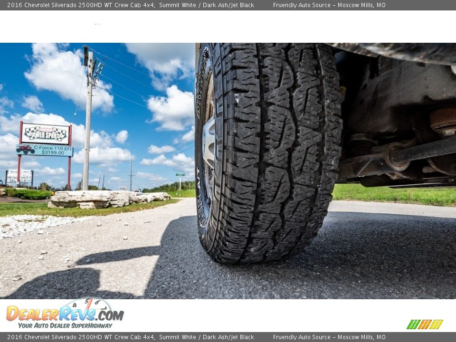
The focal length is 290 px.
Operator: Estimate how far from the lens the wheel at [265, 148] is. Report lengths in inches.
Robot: approximately 33.2 inches
